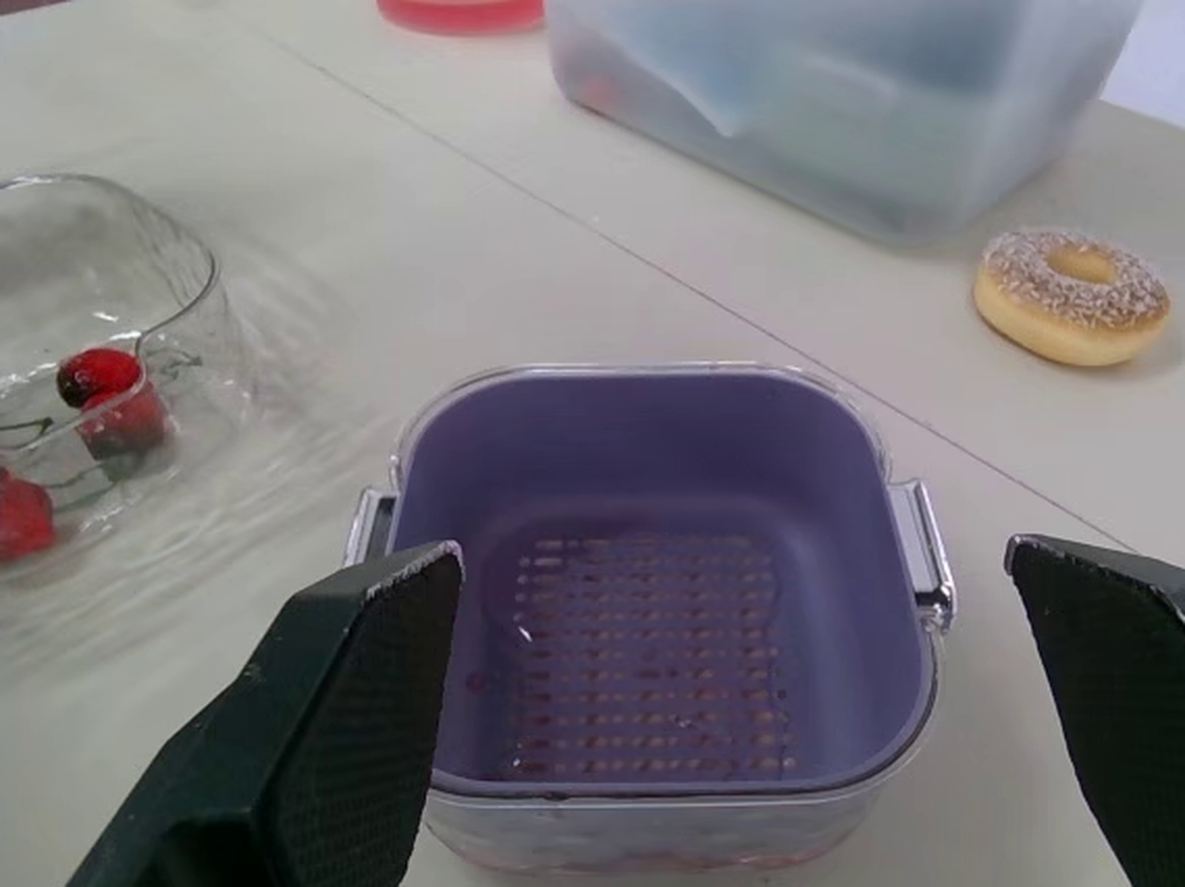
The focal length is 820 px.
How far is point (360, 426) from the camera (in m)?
0.353
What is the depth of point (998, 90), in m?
0.395
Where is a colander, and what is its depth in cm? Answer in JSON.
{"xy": [703, 611], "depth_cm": 28.4}
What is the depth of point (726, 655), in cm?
27.4
